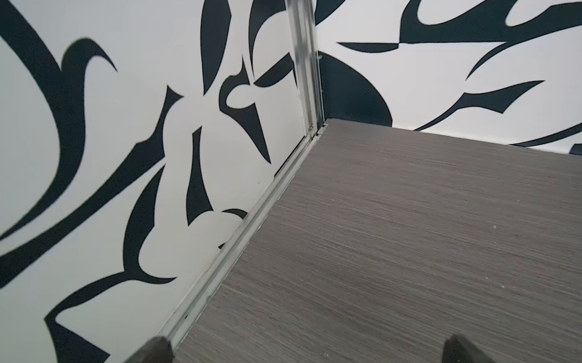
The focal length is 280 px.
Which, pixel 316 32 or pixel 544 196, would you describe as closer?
pixel 544 196

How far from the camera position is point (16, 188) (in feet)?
0.73

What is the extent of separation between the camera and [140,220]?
12.35 inches

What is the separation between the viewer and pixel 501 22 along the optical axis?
37.4 cm

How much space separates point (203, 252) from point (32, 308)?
186 mm

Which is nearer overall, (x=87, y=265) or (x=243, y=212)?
(x=87, y=265)

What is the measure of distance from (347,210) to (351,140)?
6.22 inches

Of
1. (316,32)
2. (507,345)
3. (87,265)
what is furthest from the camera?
(316,32)

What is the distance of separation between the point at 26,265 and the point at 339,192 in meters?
0.34

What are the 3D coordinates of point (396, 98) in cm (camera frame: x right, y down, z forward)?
(18.8, -13.8, 50.1)

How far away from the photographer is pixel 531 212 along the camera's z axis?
13.19 inches

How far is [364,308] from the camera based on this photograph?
290 millimetres

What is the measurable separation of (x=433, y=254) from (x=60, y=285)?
1.236ft

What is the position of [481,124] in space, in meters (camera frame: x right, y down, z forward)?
(0.314, -0.086, 0.455)

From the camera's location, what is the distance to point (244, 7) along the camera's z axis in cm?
38.5

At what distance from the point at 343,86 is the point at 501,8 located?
251 mm

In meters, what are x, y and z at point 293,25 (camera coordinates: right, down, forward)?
(0.005, -0.243, 0.484)

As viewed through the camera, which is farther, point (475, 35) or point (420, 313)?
point (475, 35)

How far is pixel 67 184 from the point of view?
24.9cm

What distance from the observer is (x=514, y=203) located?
1.146 ft

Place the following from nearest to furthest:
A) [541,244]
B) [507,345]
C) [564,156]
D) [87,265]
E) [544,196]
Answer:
[507,345], [87,265], [541,244], [544,196], [564,156]

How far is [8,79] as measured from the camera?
8.18 inches

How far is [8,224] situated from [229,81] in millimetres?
263
